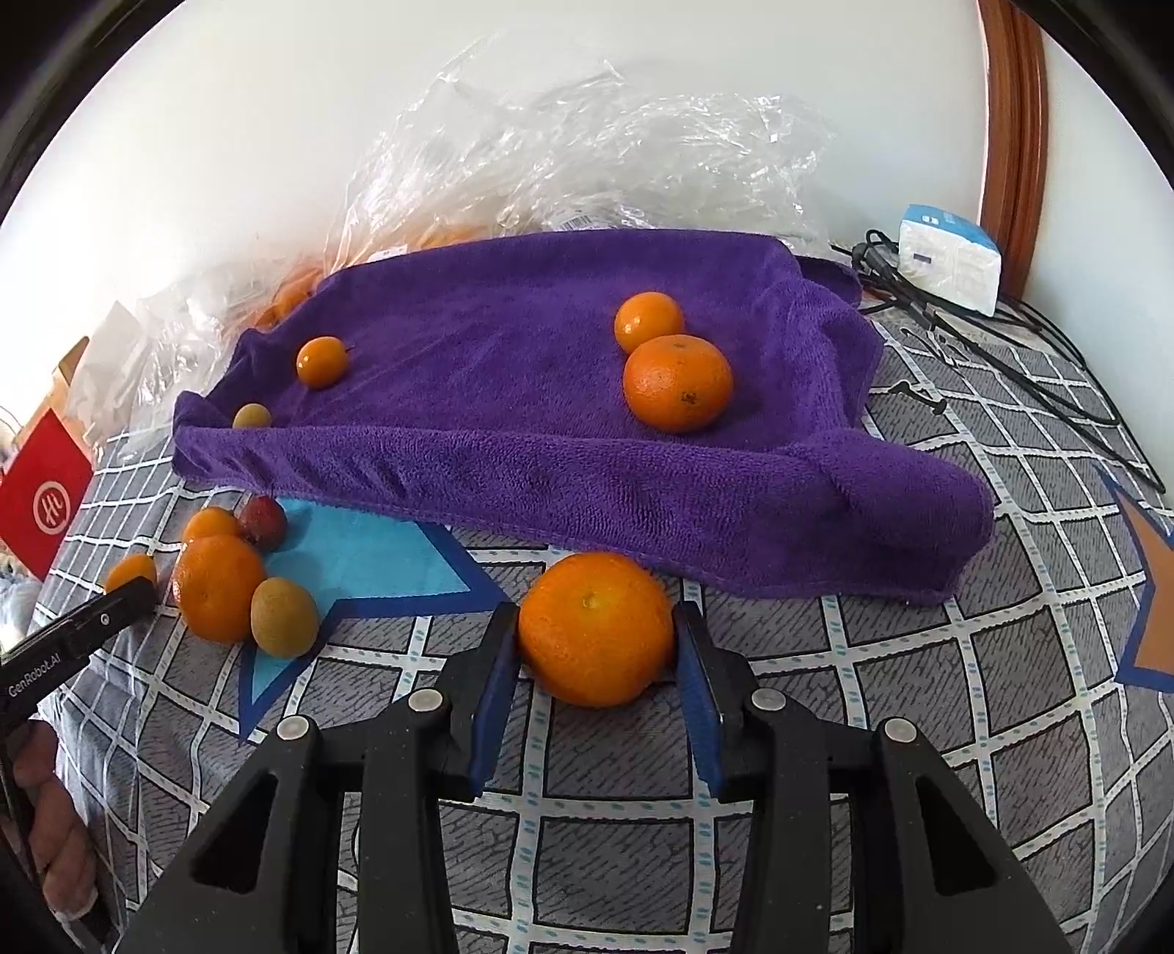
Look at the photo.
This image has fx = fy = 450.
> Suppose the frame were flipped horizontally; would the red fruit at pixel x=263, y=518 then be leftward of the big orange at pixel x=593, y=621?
No.
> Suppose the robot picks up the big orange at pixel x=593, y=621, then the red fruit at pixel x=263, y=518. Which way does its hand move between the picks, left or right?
Left.
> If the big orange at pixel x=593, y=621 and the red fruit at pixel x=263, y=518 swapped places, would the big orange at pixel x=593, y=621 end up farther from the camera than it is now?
Yes.
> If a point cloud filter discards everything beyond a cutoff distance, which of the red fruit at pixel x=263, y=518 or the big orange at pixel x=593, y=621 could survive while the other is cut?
The big orange.
